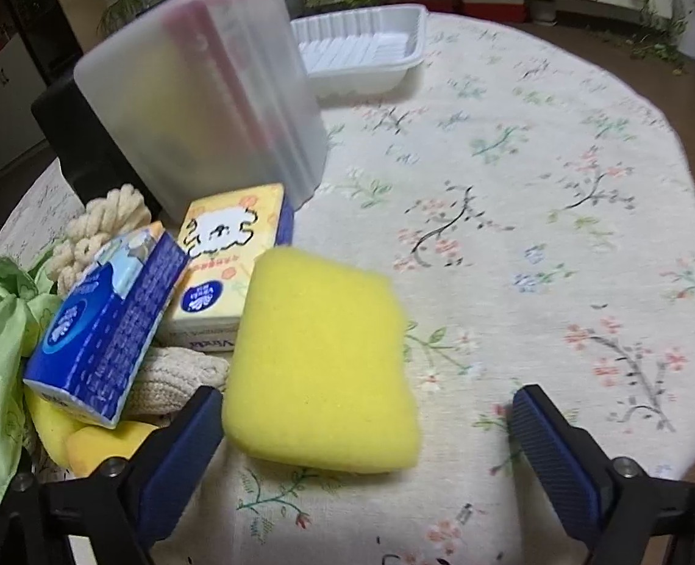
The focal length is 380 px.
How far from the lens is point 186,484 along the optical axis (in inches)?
3.18

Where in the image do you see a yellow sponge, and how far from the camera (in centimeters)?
(324, 368), 10.3 centimeters

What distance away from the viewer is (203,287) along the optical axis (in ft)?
0.469

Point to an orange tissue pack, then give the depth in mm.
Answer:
[226,259], 149 mm

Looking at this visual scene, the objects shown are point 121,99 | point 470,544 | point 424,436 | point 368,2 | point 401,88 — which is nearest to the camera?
point 470,544

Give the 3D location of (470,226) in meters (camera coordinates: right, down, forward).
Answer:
(0.057, -0.026, 0.166)

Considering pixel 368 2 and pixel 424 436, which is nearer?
pixel 424 436

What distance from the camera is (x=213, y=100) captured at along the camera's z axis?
142 millimetres

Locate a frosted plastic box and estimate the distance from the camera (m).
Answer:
(208, 106), 0.144 m

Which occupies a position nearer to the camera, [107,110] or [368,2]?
[107,110]

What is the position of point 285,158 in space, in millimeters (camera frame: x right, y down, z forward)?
(-31, -61, 177)

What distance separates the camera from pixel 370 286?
123 mm

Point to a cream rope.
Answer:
(104, 228)

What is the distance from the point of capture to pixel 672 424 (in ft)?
0.302

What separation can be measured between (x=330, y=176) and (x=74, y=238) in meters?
0.144

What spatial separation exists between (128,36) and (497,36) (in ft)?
1.153

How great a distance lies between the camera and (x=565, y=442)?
74mm

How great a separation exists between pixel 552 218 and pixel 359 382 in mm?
124

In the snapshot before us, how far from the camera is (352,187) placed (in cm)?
19.9

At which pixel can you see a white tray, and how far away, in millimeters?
[360, 46], 337 millimeters

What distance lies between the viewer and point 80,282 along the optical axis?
127 mm

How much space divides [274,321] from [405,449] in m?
0.052
